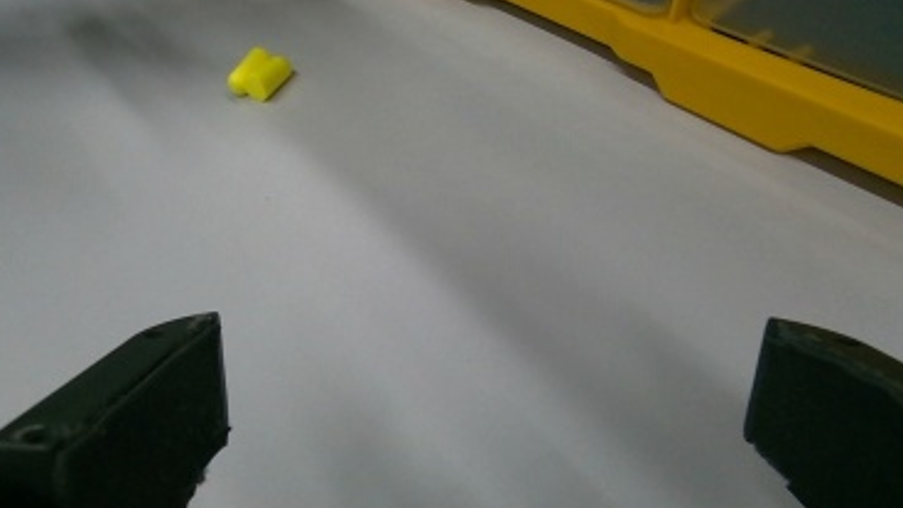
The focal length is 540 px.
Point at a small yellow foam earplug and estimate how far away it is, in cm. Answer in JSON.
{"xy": [263, 72], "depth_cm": 24.3}
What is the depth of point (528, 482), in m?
0.132
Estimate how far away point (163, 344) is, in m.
0.076
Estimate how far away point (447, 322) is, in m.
0.162
